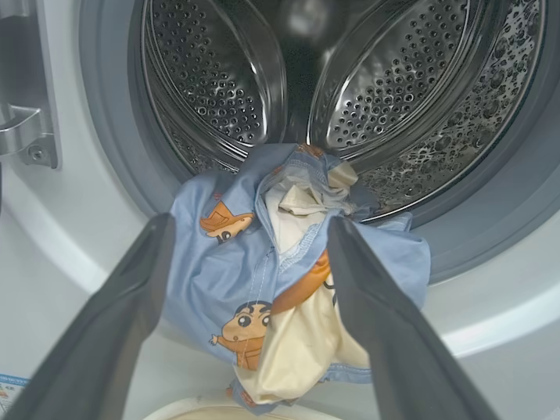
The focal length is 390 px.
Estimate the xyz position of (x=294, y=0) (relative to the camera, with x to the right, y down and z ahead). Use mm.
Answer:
(20, -296, 525)

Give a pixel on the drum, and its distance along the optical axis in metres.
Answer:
(371,67), 0.593 metres

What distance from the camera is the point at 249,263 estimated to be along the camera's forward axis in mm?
287

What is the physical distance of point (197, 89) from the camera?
61.1 cm

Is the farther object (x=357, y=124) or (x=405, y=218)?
(x=357, y=124)

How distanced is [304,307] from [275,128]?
0.41 m

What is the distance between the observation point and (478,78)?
0.54 meters

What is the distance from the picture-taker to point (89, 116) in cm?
24.3

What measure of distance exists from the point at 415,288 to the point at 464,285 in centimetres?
5.3

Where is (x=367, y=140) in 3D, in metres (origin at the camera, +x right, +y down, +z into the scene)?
(0.148, -0.120, 0.664)

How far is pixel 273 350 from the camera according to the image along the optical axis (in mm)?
292

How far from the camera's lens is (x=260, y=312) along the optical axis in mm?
271

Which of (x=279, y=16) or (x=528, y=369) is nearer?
(x=528, y=369)

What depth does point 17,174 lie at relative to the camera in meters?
0.27

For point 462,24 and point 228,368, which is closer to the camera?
point 228,368

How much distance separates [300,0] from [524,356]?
49.5 centimetres

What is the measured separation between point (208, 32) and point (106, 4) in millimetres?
389

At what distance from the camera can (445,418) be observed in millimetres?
58
